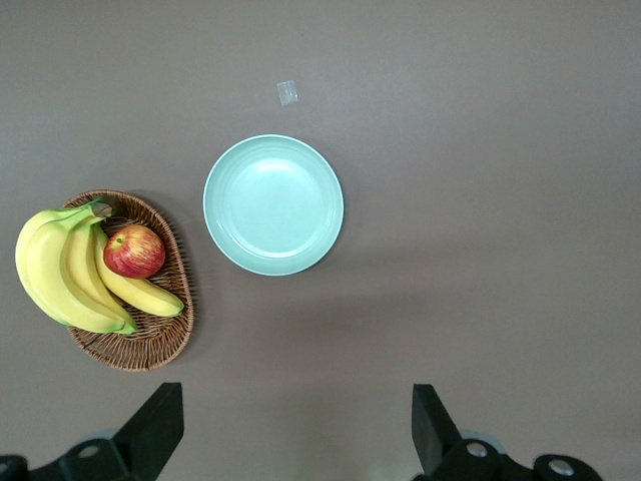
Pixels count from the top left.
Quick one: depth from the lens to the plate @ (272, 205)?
Depth: 56.2 centimeters.
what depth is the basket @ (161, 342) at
60.6 centimeters, roughly.
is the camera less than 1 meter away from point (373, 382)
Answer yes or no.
Yes
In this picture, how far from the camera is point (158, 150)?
I'd estimate 56.0 centimeters.
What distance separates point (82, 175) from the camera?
It's roughly 57.3 centimeters from the lens.
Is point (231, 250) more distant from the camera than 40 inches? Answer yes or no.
No
